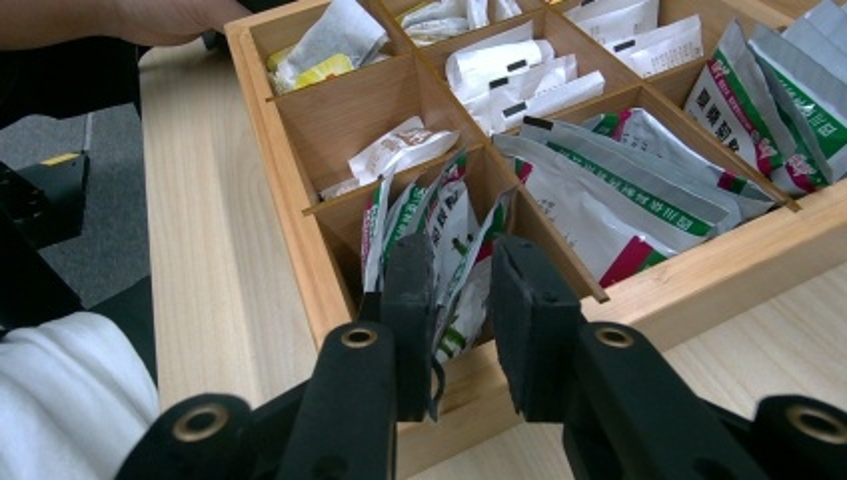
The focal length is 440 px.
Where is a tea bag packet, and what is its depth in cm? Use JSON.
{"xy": [630, 127], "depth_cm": 16.7}
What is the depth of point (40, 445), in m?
0.20
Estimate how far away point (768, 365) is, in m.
0.18
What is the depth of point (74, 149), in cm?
128.4
